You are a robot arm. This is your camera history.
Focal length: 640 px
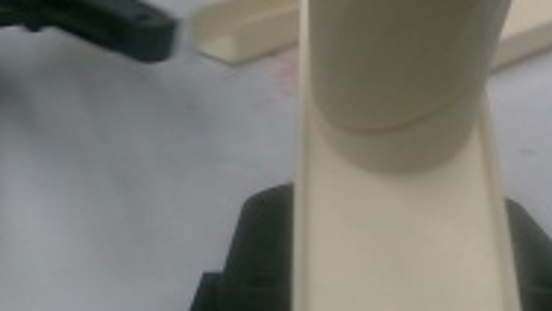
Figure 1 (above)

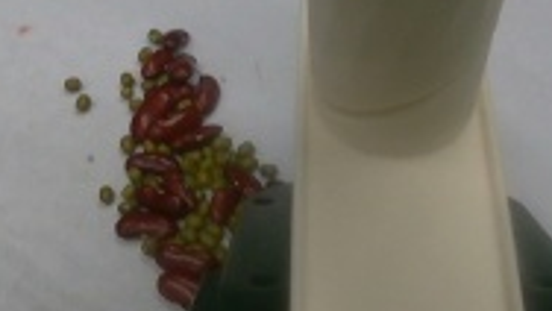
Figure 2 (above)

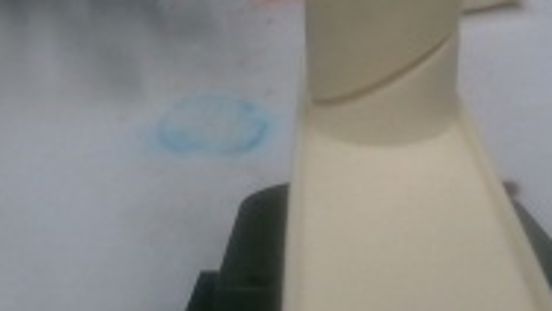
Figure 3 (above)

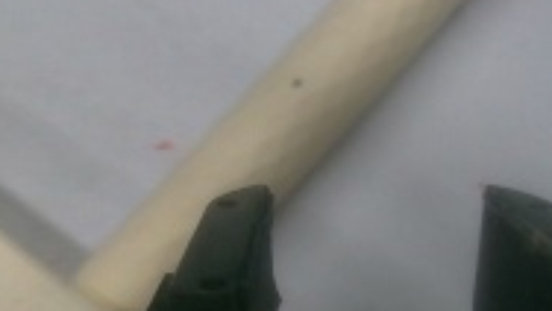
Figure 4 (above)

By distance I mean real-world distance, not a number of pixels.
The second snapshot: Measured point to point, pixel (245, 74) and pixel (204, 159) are 3.7 centimeters apart.
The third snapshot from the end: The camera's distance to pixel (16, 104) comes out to 20.0 centimeters.
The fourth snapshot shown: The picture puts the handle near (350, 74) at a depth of 14.6 centimeters.
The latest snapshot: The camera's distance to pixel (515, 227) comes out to 8.5 centimeters.
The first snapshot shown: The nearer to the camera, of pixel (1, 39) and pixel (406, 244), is pixel (406, 244).
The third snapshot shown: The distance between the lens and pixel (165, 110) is 30.5 centimeters.
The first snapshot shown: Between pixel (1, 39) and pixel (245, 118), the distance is 17.0 centimeters.
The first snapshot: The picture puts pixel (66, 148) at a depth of 30.4 centimeters.
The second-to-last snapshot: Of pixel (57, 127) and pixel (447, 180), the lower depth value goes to pixel (447, 180).
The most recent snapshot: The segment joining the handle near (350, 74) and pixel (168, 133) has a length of 4.6 centimeters.
